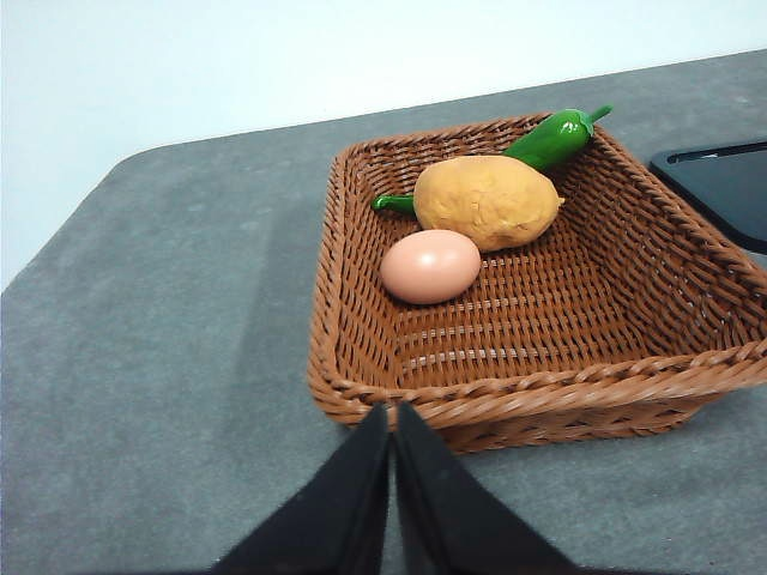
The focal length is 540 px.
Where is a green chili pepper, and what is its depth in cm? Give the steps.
Location: (551, 137)
Edge pixels: (548, 116), (574, 153)
Size in pixels = sqrt((574 - 548)**2 + (153 - 116)**2) = 45 px
Real size ~ 3.3 cm
Distance from the camera = focal length * real size / size in pixels = 540 * 3.3 / 45 = 39.6 cm
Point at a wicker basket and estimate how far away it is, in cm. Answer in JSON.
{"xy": [707, 306], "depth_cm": 24.9}
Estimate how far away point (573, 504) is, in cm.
22.6
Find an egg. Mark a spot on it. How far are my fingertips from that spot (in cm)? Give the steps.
Where the fingertips would meet: pixel (397, 418), depth ~ 12.3 cm
Egg: pixel (430, 265), depth ~ 31.0 cm
Ahead = object depth - fingertip depth = 31.0 - 12.3 = 18.7 cm
Right of the fingertips ~ 2.1 cm
Down from the fingertips ~ -4.3 cm
Distance = sqrt(ahead**2 + right**2 + down**2) = sqrt(18.7**2 + 2.1**2 + (-4.3)**2) = 19.3 cm
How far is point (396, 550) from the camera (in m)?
0.219
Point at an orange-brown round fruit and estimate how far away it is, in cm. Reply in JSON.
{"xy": [485, 201], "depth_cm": 33.3}
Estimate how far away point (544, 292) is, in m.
0.329
